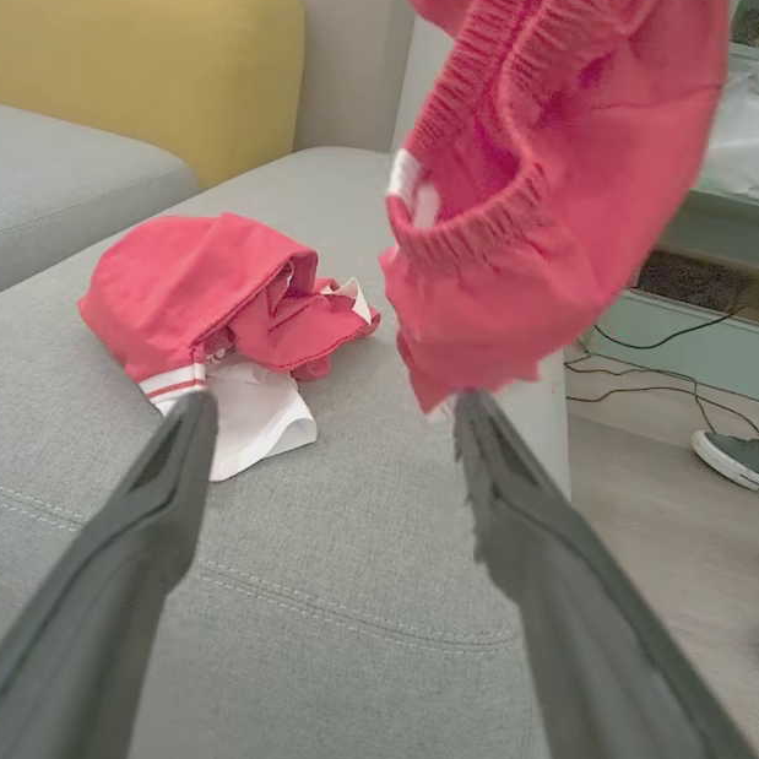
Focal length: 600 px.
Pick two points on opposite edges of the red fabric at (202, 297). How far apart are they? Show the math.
Actual span: about 17.6 cm
Edges: (81, 300), (326, 294)
Span in pixels = sqrt((326 - 81)^2 + (300 - 294)^2) = 245 px
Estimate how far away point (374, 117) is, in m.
1.282
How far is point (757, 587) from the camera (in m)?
0.841
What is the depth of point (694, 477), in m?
1.053
